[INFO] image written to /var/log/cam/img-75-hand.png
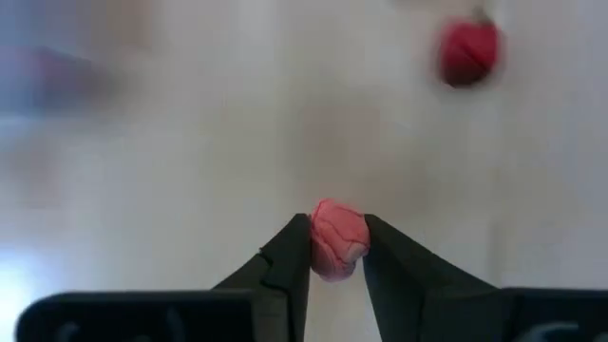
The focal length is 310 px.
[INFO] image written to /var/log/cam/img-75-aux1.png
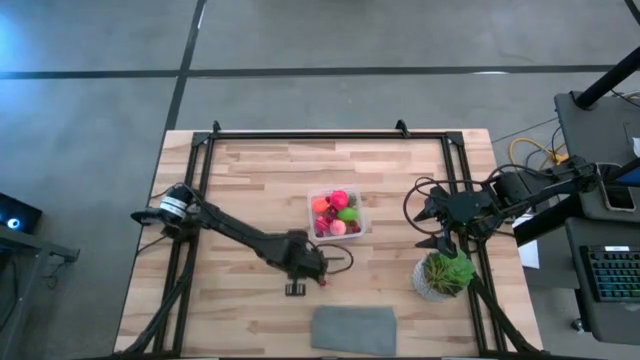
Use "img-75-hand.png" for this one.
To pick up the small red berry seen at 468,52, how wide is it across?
Around 1.8 centimetres

